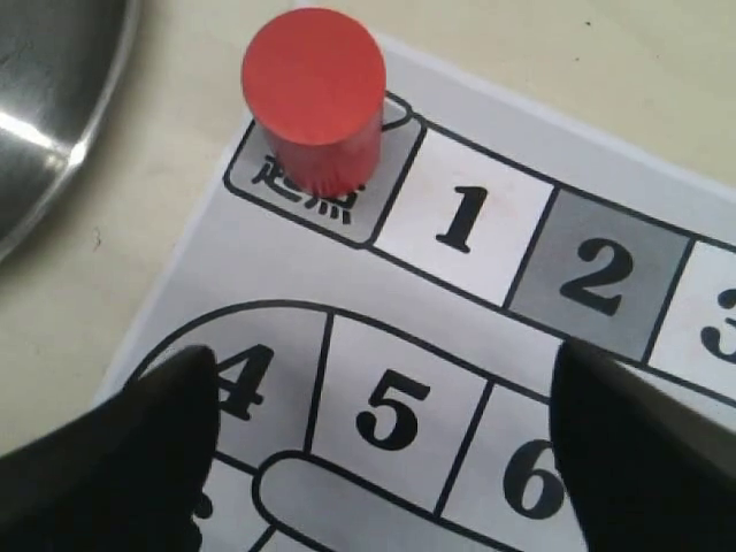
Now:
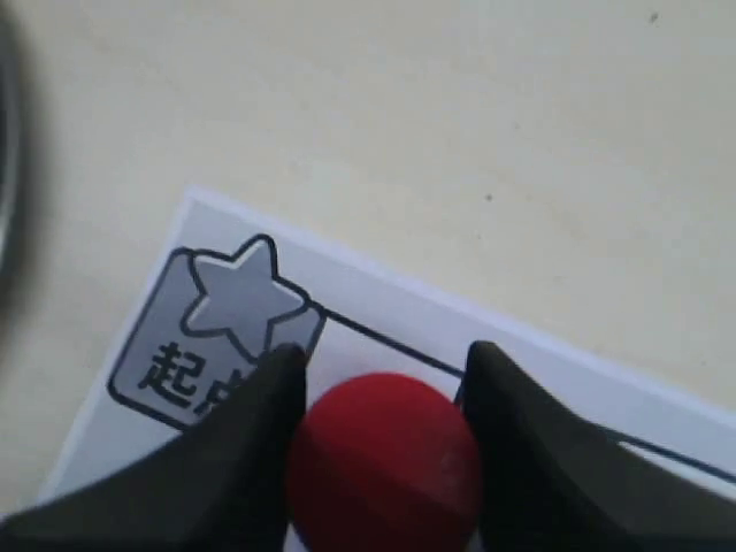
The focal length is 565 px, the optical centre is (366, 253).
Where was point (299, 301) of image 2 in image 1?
[402, 113]
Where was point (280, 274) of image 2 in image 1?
[387, 88]
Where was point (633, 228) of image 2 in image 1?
[719, 60]
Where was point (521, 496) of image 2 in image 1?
on the gripper
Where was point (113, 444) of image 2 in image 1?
[230, 230]
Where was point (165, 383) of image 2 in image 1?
[277, 180]
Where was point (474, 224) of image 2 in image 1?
[572, 48]
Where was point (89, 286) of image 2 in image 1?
[203, 86]
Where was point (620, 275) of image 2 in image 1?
[703, 103]
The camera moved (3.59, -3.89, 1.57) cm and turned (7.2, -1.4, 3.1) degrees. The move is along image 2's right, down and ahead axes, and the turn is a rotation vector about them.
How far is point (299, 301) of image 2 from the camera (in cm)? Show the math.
In image 1: (402, 113)
Lens distortion: small
Without the rotation = (402, 113) rotated by (-7.2, 1.4, -3.1) degrees = (409, 184)
Parallax in y = 184 - 301 = -117 px
Pixels from centre = 184 - 253 = -69 px
Depth = (focal length · move down - pixels from centre · move ahead) / parallax = (565 · (-3.89) - (-69) · 1.57) / (-117) = (-2197.85 - (-108.33)) / (-117) = -2089.52 / (-117) = 17.9 cm
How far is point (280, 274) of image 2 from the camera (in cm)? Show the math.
In image 1: (387, 88)
Lens distortion: small
Without the rotation = (387, 88) rotated by (-7.2, 1.4, -3.1) degrees = (393, 161)
Parallax in x = 393 - 280 = 113 px
Pixels from centre = 393 - 366 = 27 px
Depth = (focal length · move right - pixels from centre · move ahead) / parallax = (565 · 3.59 - 27 · 1.57) / 113 = (2028.35 - 42.39) / 113 = 1985.96 / 113 = 17.6 cm
